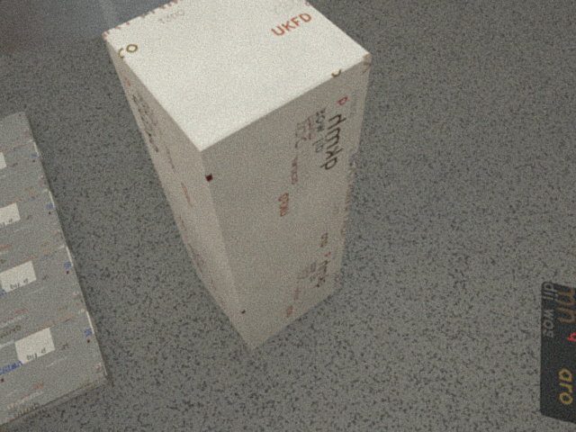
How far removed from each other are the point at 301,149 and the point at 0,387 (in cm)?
23.8

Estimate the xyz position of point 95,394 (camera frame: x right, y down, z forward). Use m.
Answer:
(-0.114, 0.106, 0.310)

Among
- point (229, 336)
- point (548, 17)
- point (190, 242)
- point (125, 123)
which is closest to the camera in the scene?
point (190, 242)

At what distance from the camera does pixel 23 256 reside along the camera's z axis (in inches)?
13.64

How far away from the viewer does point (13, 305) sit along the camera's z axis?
0.328 m

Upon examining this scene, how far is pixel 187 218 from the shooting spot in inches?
9.78

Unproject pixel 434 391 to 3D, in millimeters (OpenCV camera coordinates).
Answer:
(86, 103, 306)

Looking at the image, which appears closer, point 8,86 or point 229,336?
point 229,336

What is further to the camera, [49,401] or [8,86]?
[8,86]

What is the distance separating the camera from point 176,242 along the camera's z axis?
0.363 meters

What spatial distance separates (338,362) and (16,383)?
18.9 centimetres

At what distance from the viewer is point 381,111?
0.423 meters

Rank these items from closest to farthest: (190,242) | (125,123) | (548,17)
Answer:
(190,242) < (125,123) < (548,17)

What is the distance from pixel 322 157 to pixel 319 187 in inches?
0.77

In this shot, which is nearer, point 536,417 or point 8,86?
point 536,417

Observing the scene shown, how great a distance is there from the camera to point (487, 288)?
340mm

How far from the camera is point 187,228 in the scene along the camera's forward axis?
0.875 ft

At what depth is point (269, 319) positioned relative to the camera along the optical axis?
0.300 m

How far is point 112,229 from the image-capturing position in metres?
0.369

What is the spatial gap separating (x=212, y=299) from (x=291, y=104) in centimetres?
20.1

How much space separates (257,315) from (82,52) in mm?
318

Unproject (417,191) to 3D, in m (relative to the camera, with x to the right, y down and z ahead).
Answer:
(0.094, -0.018, 0.381)
